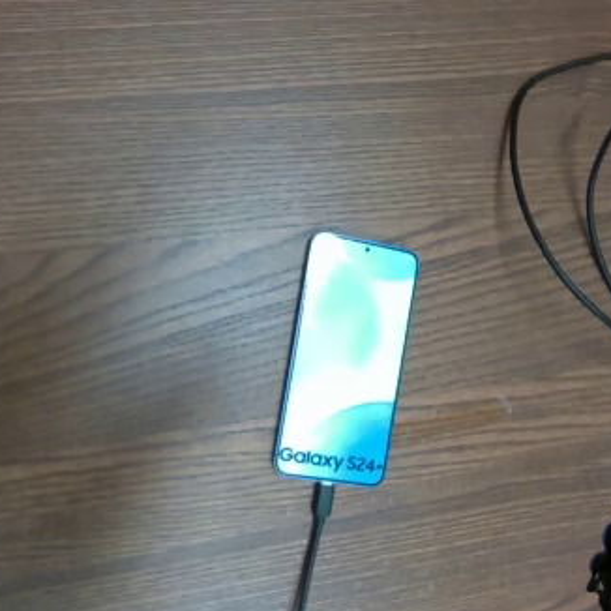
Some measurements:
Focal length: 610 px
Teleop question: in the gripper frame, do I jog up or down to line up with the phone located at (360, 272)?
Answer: down
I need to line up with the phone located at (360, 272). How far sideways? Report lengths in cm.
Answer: right by 6
